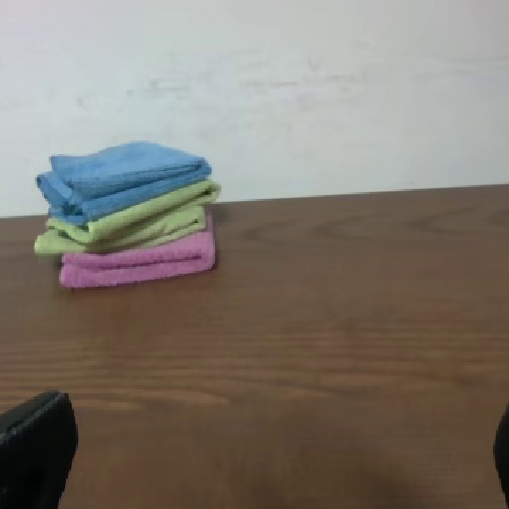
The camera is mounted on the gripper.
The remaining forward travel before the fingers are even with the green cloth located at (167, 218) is 15.0 inches.
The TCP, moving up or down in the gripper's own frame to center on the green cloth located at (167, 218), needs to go 4.2 inches down.
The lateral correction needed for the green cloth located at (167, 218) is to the left.
